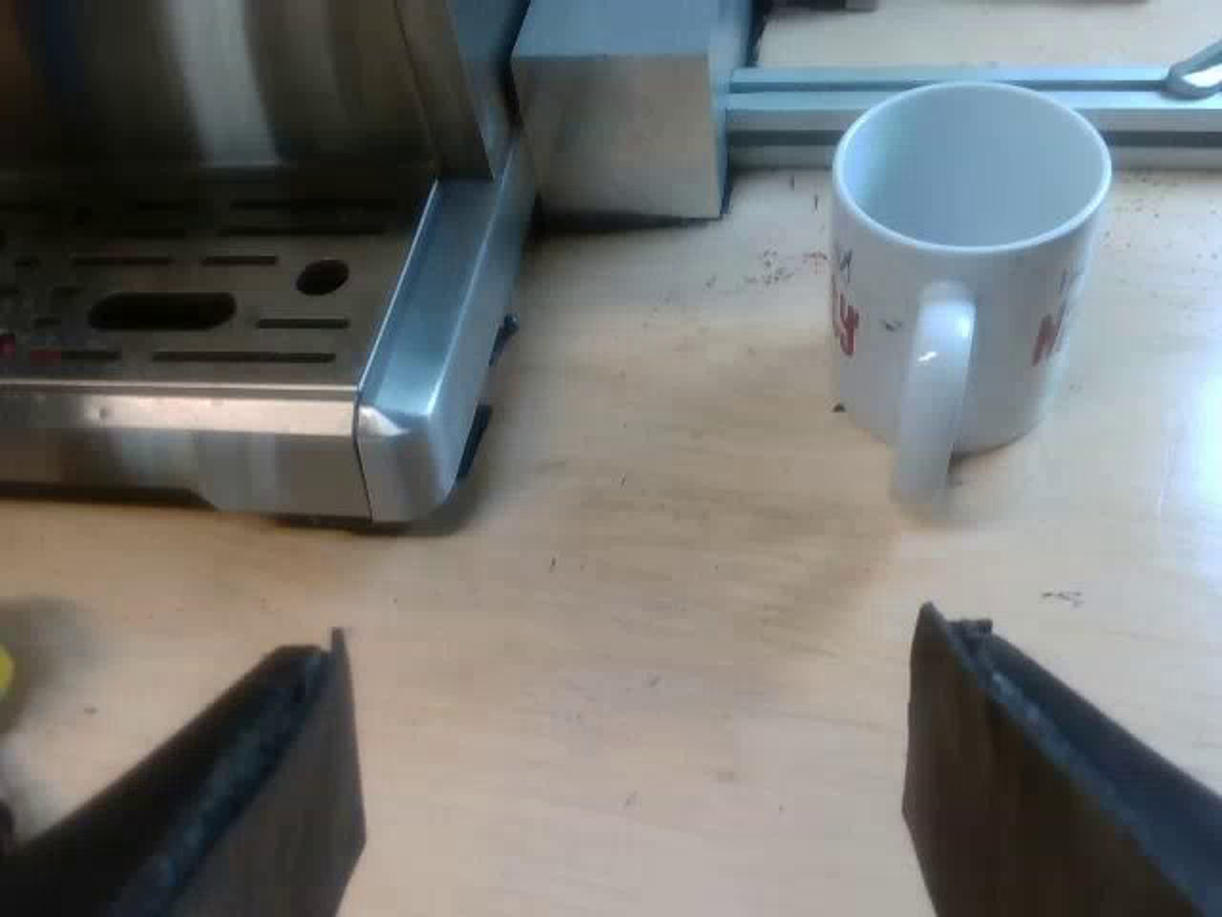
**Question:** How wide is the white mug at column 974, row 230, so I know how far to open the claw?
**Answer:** The white mug at column 974, row 230 measures 7.5cm across.

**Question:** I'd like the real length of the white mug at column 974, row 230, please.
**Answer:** From one end to the other, the white mug at column 974, row 230 is roughly 12.1cm.

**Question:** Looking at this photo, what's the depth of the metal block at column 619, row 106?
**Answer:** The picture puts the metal block at column 619, row 106 at a depth of 46.0cm.

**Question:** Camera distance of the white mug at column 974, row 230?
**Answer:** In this image, the depth of the white mug at column 974, row 230 is roughly 41.7cm.

